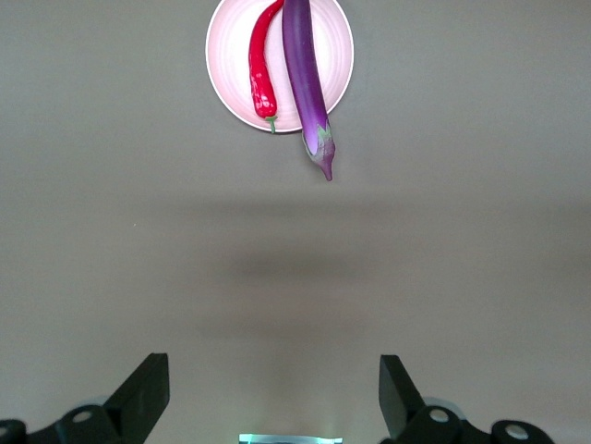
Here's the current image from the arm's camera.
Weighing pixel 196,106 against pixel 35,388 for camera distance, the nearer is pixel 196,106.
